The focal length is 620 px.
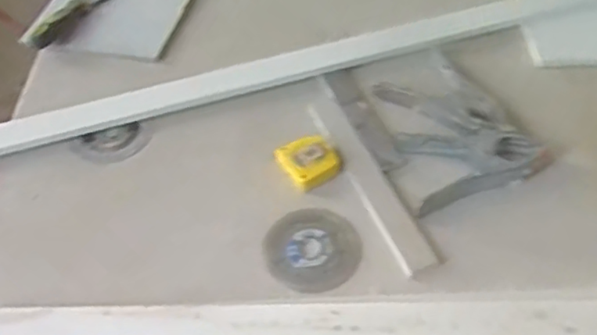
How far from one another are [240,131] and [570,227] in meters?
0.368

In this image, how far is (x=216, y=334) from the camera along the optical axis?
56.3 centimetres

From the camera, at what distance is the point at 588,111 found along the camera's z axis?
71.6 cm

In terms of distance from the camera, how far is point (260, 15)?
895 millimetres

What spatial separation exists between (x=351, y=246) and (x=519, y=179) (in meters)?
0.190

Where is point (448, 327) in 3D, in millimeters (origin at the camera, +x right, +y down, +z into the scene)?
(134, 143, 553)

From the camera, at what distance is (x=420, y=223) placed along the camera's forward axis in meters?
0.627

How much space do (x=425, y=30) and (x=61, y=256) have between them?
0.514m

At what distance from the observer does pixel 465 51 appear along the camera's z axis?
2.553 ft

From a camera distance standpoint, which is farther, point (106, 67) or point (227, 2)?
point (227, 2)

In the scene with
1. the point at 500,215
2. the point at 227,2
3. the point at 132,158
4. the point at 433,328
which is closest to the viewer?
the point at 433,328

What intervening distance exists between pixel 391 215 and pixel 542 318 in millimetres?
171

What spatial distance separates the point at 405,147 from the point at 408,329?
215 millimetres

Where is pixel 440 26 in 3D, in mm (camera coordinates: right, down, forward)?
(185, -184, 798)

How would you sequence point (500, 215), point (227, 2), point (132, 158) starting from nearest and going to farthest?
point (500, 215) < point (132, 158) < point (227, 2)

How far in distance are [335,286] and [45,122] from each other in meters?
0.411

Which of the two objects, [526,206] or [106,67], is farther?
[106,67]

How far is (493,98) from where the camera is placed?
72.0 cm

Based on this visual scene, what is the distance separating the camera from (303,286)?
0.600m

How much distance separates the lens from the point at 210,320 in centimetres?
57.2

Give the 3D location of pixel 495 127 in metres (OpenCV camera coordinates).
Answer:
(0.217, -0.044, 0.677)

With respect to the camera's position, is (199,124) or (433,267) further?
(199,124)

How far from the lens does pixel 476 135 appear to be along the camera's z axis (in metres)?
0.675
